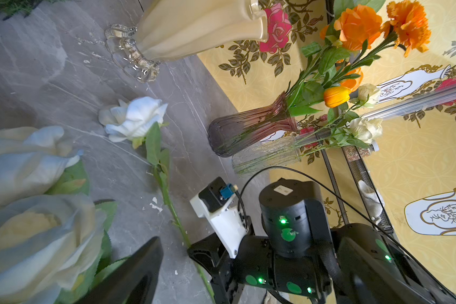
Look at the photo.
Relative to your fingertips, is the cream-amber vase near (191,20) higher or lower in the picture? higher
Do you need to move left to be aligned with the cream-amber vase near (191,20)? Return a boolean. true
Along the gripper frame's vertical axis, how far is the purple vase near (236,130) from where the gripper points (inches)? 3.3 down
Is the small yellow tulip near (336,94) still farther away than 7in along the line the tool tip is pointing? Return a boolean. true
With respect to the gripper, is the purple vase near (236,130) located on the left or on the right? left
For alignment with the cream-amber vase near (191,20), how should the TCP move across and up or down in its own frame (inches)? 2.9 left / 4.7 up
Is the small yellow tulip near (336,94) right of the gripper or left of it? right
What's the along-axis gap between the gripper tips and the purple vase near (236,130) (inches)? 13.9
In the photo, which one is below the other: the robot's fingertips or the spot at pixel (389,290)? the spot at pixel (389,290)
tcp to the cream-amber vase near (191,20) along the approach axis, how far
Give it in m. 0.222
